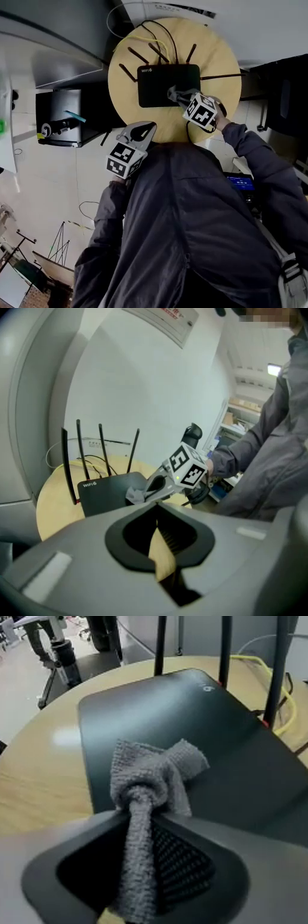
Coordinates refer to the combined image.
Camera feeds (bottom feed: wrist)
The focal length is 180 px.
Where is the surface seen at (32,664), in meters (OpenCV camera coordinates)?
(-1.746, -1.424, 1.884)

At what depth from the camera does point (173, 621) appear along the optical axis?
11.69 inches

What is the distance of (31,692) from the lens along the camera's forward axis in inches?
61.18

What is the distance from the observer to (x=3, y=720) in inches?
53.49

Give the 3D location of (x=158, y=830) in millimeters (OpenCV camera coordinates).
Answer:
(3, 34, 103)

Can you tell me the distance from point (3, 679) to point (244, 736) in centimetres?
293.3

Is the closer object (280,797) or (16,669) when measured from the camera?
(280,797)

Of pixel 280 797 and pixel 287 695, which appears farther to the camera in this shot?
pixel 287 695

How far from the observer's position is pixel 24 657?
203.9 cm

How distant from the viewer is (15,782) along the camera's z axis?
18.3 cm

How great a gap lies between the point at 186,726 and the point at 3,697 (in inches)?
92.76

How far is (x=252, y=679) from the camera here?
27.1cm

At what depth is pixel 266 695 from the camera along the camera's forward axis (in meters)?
0.249

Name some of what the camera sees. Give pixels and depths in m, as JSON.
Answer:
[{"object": "grey cloth", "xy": [147, 775], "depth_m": 0.114}]

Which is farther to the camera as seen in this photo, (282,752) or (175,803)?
(282,752)

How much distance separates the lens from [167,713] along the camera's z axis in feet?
0.568

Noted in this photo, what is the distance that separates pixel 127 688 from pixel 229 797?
0.162 meters

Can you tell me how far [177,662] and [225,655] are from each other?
155 mm
